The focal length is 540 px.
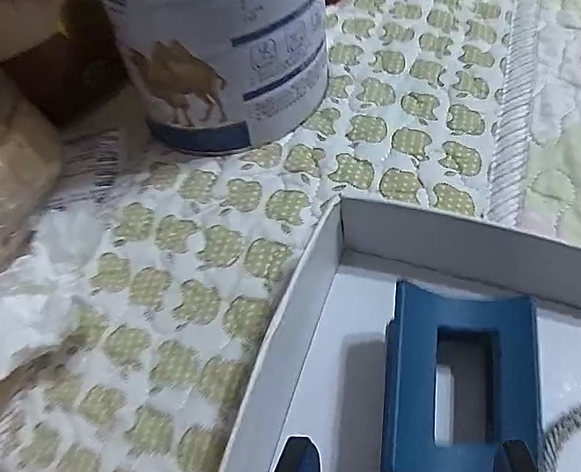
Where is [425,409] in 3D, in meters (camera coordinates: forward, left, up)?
(0.152, -0.040, -0.051)

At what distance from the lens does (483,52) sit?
11.01 inches

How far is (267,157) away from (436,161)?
7.7 cm

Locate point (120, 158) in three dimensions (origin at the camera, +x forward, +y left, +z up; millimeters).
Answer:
(266, 87, 41)

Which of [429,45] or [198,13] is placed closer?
[198,13]

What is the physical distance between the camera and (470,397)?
17.7cm

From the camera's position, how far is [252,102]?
23.7 centimetres

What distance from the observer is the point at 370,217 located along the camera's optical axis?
19.7 centimetres

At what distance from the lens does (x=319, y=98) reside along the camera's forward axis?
265 millimetres

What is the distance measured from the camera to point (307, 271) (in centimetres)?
18.2

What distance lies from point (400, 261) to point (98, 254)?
5.23 inches

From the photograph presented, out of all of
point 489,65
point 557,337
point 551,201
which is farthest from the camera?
point 489,65

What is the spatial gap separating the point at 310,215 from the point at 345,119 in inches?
2.30

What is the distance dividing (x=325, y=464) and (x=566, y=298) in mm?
111

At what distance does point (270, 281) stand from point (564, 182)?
0.14 metres

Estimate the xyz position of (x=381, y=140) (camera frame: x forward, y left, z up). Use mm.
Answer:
(250, -41, 45)

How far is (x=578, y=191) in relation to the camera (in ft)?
0.73

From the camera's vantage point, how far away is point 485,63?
275 millimetres

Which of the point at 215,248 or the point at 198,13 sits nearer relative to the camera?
the point at 198,13

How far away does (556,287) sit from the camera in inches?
7.36

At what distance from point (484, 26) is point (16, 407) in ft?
1.03

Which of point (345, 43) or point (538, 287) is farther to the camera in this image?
point (345, 43)

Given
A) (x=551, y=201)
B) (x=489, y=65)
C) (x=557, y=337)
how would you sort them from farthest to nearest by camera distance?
(x=489, y=65)
(x=551, y=201)
(x=557, y=337)
